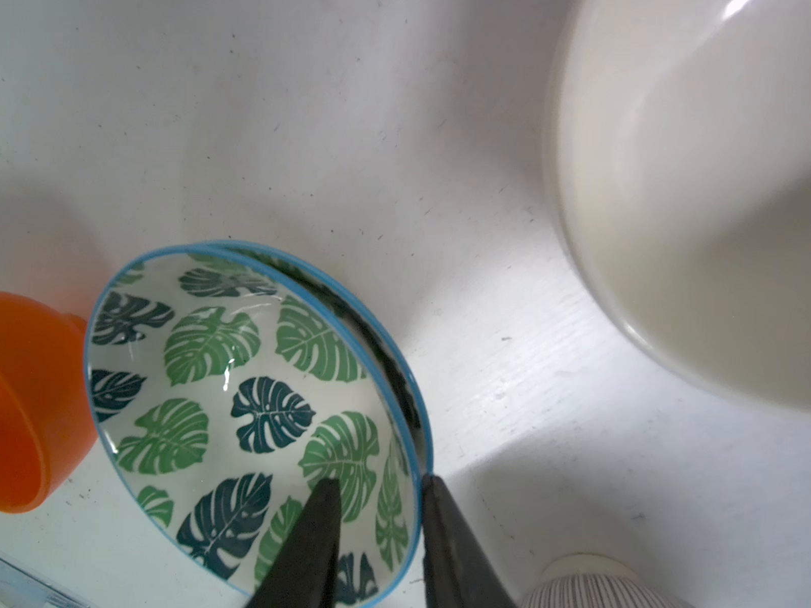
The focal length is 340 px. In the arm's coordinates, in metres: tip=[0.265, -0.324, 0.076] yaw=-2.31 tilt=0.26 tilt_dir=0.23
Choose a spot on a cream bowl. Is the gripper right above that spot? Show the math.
Cream bowl: pixel (717, 211)
Going straight down, the gripper lands at: (413, 371)
Offset right in the picture: about 0.092 m
Offset up in the picture: about 0.068 m
Picture right, in the arm's axes = (cos(yaw), sin(yaw)) = (cos(-2.31), sin(-2.31)) = (-0.674, -0.739)
Picture up, in the arm's axes = (-sin(yaw), cos(yaw)) = (0.739, -0.674)
Move = offset right * picture right + offset up * picture up = 0.092 * (-0.674, -0.739) + 0.068 * (0.739, -0.674) = (-0.012, -0.114) m
Target = tip + move = (0.265, -0.324) + (-0.012, -0.114) = (0.253, -0.438) m
Distance to move = sqrt((-0.012)^2 + (-0.114)^2) = 0.115 m
Lined up (within 0.02 m)? 0.115 >= 0.02, so no
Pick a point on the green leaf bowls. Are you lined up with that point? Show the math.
Green leaf bowls: pixel (237, 401)
Going straight down, the gripper lands at: (413, 371)
Offset right in the picture: about -0.076 m
Offset up in the picture: about -0.011 m
Picture right, in the arm's axes = (cos(yaw), sin(yaw)) = (cos(-2.31), sin(-2.31)) = (-0.674, -0.739)
Picture up, in the arm's axes = (-sin(yaw), cos(yaw)) = (0.739, -0.674)
Move = offset right * picture right + offset up * picture up = -0.076 * (-0.674, -0.739) + (-0.011) * (0.739, -0.674) = (0.043, 0.064) m
Target = tip + move = (0.265, -0.324) + (0.043, 0.064) = (0.308, -0.260) m
Distance to move = sqrt(0.043^2 + 0.064^2) = 0.077 m
Lined up (within 0.02 m)? 0.077 >= 0.02, so no
